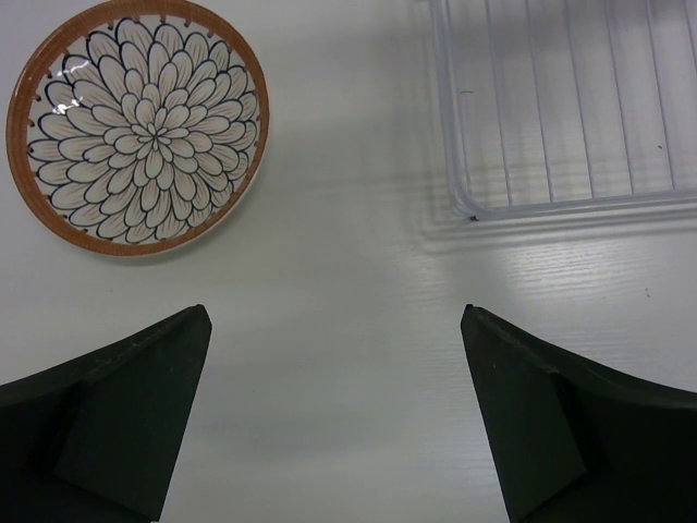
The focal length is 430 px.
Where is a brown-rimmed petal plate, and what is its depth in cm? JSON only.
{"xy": [136, 128], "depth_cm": 34.5}
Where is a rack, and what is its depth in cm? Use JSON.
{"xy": [456, 165], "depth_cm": 33.9}
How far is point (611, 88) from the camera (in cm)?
34.0
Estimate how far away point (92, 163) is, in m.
0.342
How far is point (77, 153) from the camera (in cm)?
34.2
